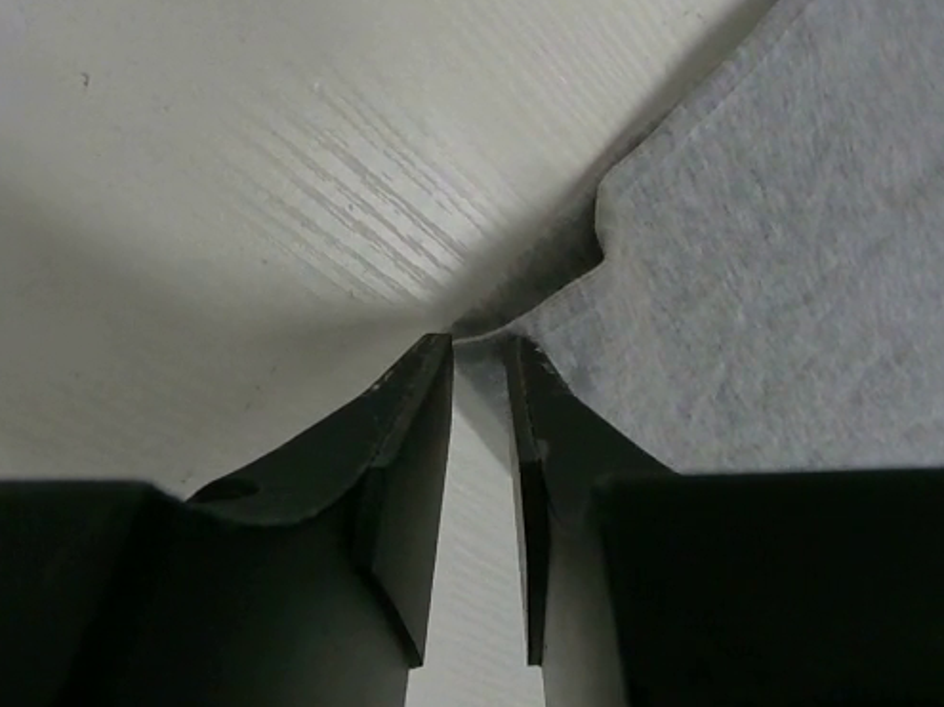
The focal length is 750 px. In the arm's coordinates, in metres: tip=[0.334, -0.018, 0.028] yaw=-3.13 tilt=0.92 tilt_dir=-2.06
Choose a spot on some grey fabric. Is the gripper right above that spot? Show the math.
Grey fabric: at (862, 267)
Spot straight below the gripper: (439, 338)
Error right in the image ≈ 0.145 m
Error up in the image ≈ 0.006 m
Image right, in the arm's axes = (cos(yaw), sin(yaw)) = (cos(-3.13), sin(-3.13)) = (-1.000, -0.012)
Image up, in the arm's axes = (-sin(yaw), cos(yaw)) = (0.012, -1.000)
Move = error right · image right + error up · image up = 0.145 · (-1.000, -0.012) + 0.006 · (0.012, -1.000) = (-0.145, -0.008) m
New position = tip + move = (0.334, -0.018) + (-0.145, -0.008) = (0.189, -0.026) m
Length of the move = √((-0.145)² + (-0.008)²) = 0.145 m
Lined up (within 0.02 m)? 0.145 ≥ 0.02, so no
